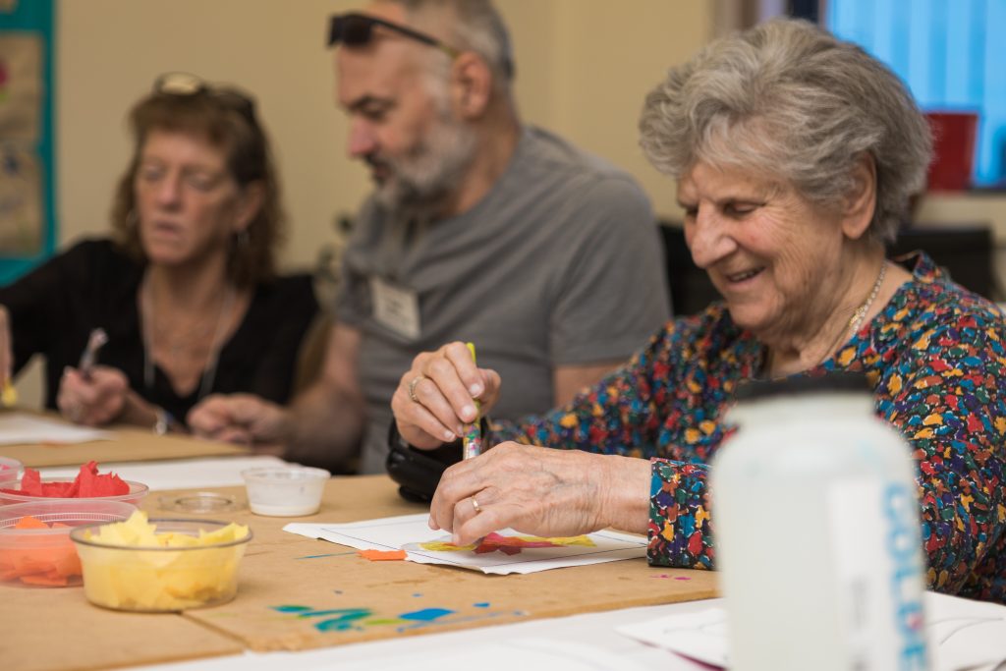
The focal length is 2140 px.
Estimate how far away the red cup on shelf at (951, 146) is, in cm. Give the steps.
Edge pixels: (951, 110), (951, 191)
Actual span ≈ 12.3 cm
Span in pixels = 191 - 110 = 81 px
Depth = focal length · actual span / span in pixels = 2140 · 12.3 / 81 = 325.0 cm
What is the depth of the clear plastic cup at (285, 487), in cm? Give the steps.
Edge pixels: (242, 477), (330, 477)
Actual span ≈ 8.4 cm
Span in pixels = 330 - 242 = 88 px
Depth = focal length · actual span / span in pixels = 2140 · 8.4 / 88 = 204.3 cm
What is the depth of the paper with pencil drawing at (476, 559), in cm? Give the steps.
Edge pixels: (282, 527), (629, 559)
Actual span ≈ 31.0 cm
Span in pixels = √((629 - 282)² + (559 - 527)²) = 348 px
Depth = focal length · actual span / span in pixels = 2140 · 31.0 / 348 = 190.6 cm
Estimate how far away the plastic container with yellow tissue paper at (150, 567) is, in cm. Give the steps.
Edge pixels: (70, 537), (252, 537)
Actual span ≈ 14.2 cm
Span in pixels = 252 - 70 = 182 px
Depth = focal length · actual span / span in pixels = 2140 · 14.2 / 182 = 167.0 cm
